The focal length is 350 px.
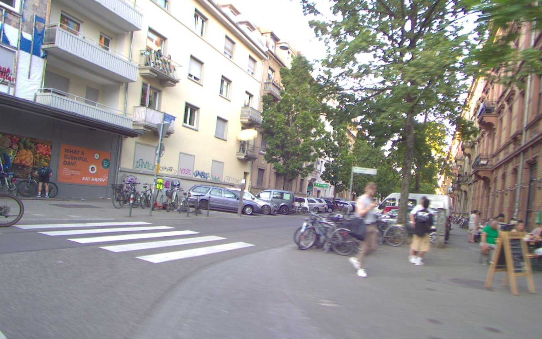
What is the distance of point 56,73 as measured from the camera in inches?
702

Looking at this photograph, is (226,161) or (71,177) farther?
(226,161)

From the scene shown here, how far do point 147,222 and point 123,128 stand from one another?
741 cm

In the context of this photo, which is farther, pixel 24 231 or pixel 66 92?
pixel 66 92

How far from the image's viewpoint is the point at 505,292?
6.33 metres

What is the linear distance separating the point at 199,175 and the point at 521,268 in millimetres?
22730

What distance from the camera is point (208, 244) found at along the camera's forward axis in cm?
895

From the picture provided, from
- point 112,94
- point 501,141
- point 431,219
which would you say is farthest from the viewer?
point 501,141

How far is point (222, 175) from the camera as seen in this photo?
96.3ft

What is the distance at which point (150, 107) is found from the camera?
24605 mm

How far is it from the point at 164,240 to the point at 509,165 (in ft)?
60.6

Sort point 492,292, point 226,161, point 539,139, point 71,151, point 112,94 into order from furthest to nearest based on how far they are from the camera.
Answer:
point 226,161, point 112,94, point 71,151, point 539,139, point 492,292

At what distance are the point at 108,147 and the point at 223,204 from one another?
273 inches

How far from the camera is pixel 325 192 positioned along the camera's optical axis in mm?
58129

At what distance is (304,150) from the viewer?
2777cm

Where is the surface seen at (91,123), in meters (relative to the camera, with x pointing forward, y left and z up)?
(16.16, 8.13, 1.96)

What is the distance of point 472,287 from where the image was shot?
256 inches

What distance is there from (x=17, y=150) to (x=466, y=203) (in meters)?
37.9

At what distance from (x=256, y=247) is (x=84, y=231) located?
14.2 feet

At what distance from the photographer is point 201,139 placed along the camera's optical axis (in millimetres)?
26549

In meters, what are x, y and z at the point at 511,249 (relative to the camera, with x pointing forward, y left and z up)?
(6.29, -4.53, -1.44)

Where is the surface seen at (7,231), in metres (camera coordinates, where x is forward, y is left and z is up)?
(7.58, 5.66, -1.28)

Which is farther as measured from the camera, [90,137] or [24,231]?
[90,137]
